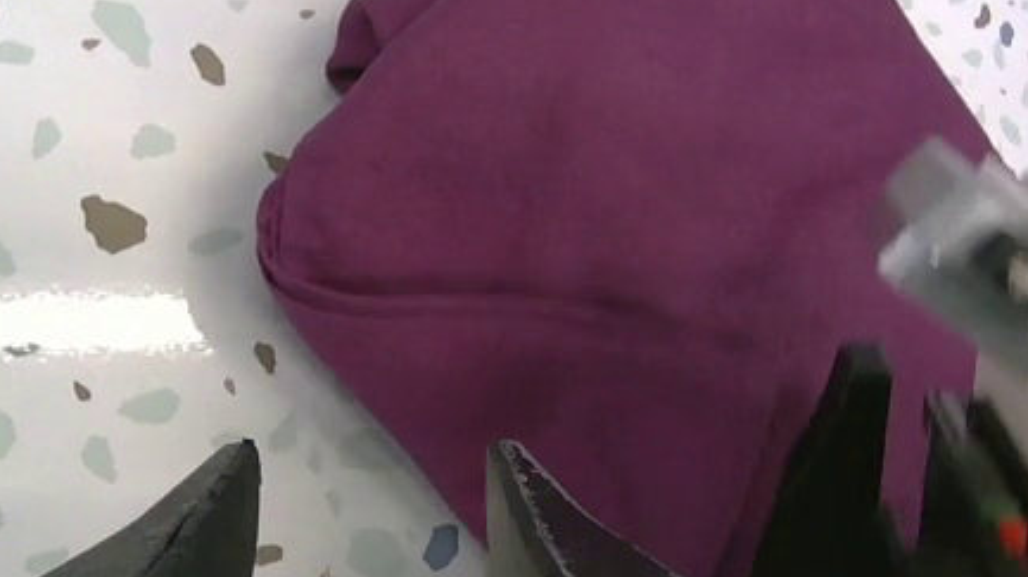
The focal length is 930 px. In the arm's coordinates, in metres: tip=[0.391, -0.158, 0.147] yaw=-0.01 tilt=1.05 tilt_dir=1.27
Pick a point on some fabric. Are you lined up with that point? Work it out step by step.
Fabric: pixel (570, 233)
Where the gripper would land if lowered vertically: (180, 445)
Error right in the image ≈ 0.101 m
Error up in the image ≈ 0.063 m
Image right, in the arm's axes = (cos(yaw), sin(yaw)) = (cos(-0.01), sin(-0.01)) = (1.000, -0.010)
Image up, in the arm's axes = (-sin(yaw), cos(yaw)) = (0.010, 1.000)
Move = error right × image right + error up × image up = 0.101 × (1.000, -0.010) + 0.063 × (0.010, 1.000) = (0.102, 0.062) m
Target = tip + move = (0.391, -0.158) + (0.102, 0.062) = (0.493, -0.096) m
Length of the move = √(0.102² + 0.062²) = 0.119 m
Lined up (within 0.02 m)? 0.119 ≥ 0.02, so no
